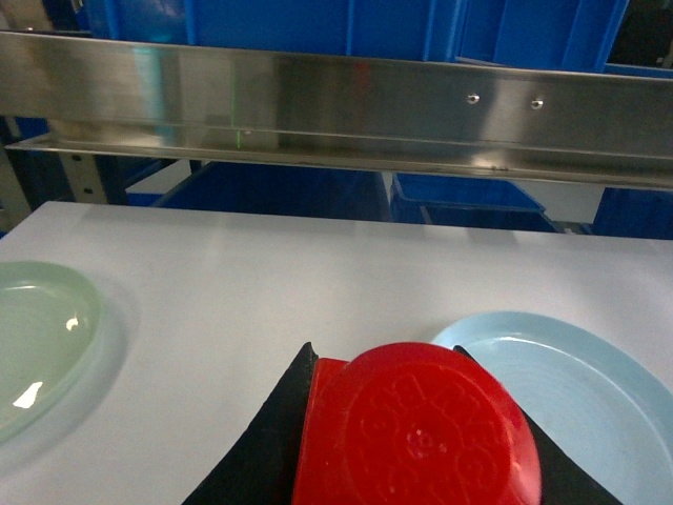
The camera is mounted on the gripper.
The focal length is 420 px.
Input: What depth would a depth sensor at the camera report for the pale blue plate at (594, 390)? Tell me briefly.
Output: 31.0 centimeters from the camera.
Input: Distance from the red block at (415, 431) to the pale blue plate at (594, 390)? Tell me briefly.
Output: Somewhere around 31.2 centimeters.
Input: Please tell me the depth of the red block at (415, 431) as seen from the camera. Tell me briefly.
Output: Looks like 6.2 centimeters.
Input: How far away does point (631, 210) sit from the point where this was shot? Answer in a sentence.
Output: That's 85.5 centimeters.
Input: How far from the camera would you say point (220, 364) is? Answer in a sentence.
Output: I'd say 31.5 centimeters.
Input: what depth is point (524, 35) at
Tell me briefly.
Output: Close to 76.6 centimeters.
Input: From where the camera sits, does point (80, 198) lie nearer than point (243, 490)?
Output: no
